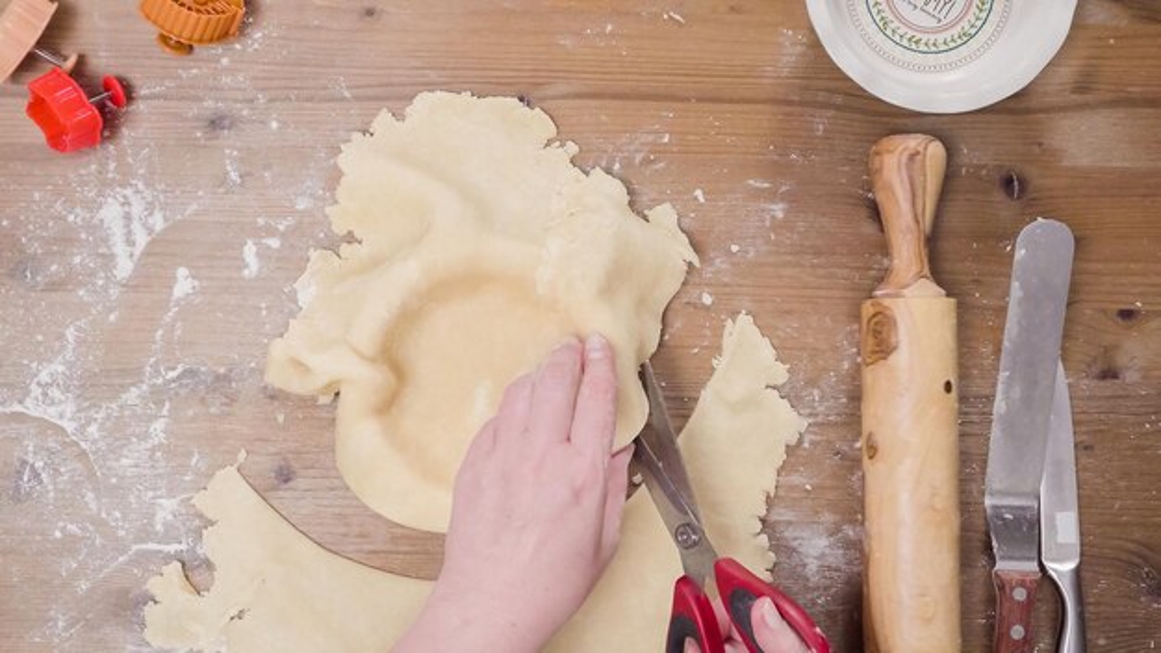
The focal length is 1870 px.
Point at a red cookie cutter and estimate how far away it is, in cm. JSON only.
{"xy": [71, 110], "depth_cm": 103.1}
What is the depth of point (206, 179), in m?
1.063
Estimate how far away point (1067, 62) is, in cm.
106.4
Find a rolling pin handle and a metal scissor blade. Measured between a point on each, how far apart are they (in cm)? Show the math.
Rolling pin handle: at (907, 208), depth ≈ 103.6 cm
Metal scissor blade: at (672, 486), depth ≈ 102.5 cm
Gap across the image ≈ 20.2 cm
Depth gap = 103.6 − 102.5 = 1.1 cm
Total distance = √(gap across the image² + depth gap²) = √(20.2² + 1.1²) = 20.2 cm
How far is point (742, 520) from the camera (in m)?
1.057
